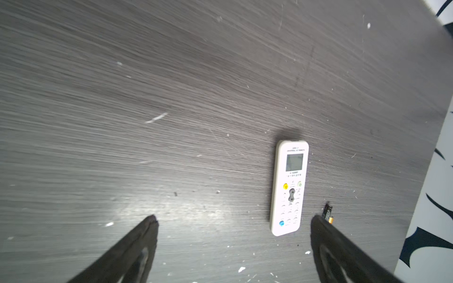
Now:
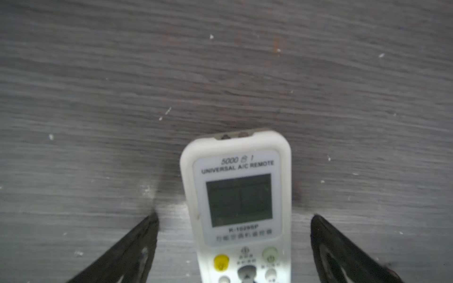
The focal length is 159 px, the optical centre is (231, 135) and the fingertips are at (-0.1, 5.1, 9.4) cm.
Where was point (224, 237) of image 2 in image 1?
[288, 176]
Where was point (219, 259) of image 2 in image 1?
[285, 185]
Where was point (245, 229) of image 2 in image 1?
[294, 173]
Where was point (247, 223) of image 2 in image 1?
[295, 171]
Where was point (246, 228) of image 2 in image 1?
[294, 173]
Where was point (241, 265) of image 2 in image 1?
[290, 188]
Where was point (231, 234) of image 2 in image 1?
[290, 174]
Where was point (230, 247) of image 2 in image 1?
[289, 180]
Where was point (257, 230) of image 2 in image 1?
[297, 173]
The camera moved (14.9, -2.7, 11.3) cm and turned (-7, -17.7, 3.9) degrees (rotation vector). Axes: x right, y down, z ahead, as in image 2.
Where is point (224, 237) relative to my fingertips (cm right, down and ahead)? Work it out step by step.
Match in image 1: (288, 176)
Lens distortion: small
With the camera's turn undone = (288, 176) rotated by (7, 17.7, -3.9) degrees = (353, 155)
Parallax in x = 353 - 224 = 129 px
Pixels from centre = 353 - 231 = 122 px
Depth = (focal length * move right - pixels from centre * move ahead) / parallax = (159 * 14.9 - 122 * 11.3) / 129 = (2369.1 - 1378.6) / 129 = 990.5 / 129 = 7.7 cm
Right of the camera ≈ -0.4 cm
Down from the camera ≈ 4.7 cm
Offset = (right, down, depth) - fingertips = (-0.4, 4.7, 7.7) - (-0.1, 5.1, 9.4) = (-0.3, -0.4, -1.7) cm
Between the fingers? maybe
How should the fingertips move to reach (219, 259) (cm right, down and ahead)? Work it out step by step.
Match in image 1: (285, 185)
Lens distortion: small
With the camera's turn undone = (285, 185) rotated by (7, 17.7, -3.9) degrees = (349, 165)
Parallax in x = 349 - 219 = 130 px
Pixels from centre = 349 - 231 = 118 px
Depth = (focal length * move right - pixels from centre * move ahead) / parallax = (159 * 14.9 - 118 * 11.3) / 130 = (2369.1 - 1333.4) / 130 = 1035.7 / 130 = 8.0 cm
Right of the camera ≈ -0.7 cm
Down from the camera ≈ 5.9 cm
Offset = (right, down, depth) - fingertips = (-0.7, 5.9, 8.0) - (-0.1, 5.1, 9.4) = (-0.6, 0.8, -1.4) cm
Between the fingers? yes
